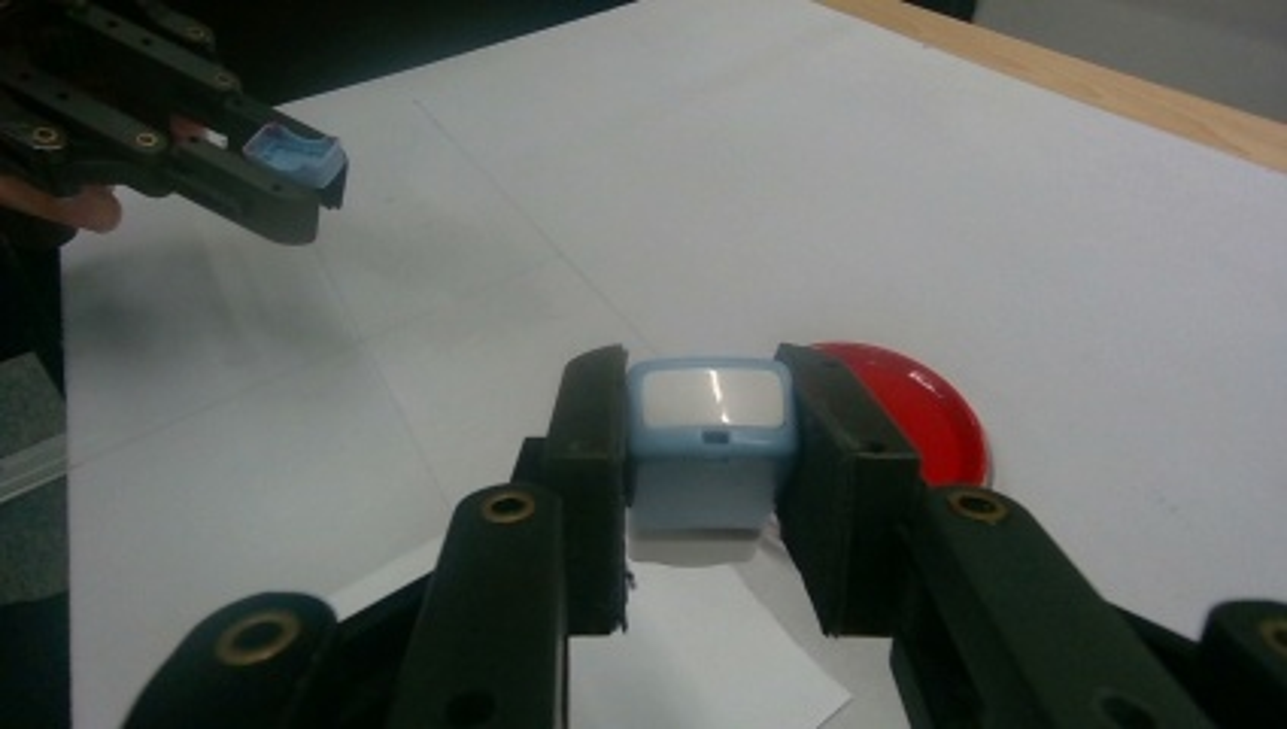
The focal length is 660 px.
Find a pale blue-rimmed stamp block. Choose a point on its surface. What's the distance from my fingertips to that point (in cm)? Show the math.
Where the fingertips would meet: pixel (694, 402), depth ≈ 11.2 cm
Pale blue-rimmed stamp block: pixel (711, 402), depth ≈ 8.7 cm
Forward = object depth - fingertip depth = 8.7 - 11.2 = -2.5 cm
Right of the fingertips ≈ 0.0 cm
Down from the fingertips ≈ -0.1 cm
Straight-line distance = √(forward² + right² + down²) = √((-2.5)² + 0.0² + (-0.1)²) = 2.5 cm
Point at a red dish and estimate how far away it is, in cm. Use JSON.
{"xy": [918, 396], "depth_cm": 21.2}
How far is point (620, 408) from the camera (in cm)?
8.5
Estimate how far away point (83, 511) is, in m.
0.22
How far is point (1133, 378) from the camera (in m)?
0.23
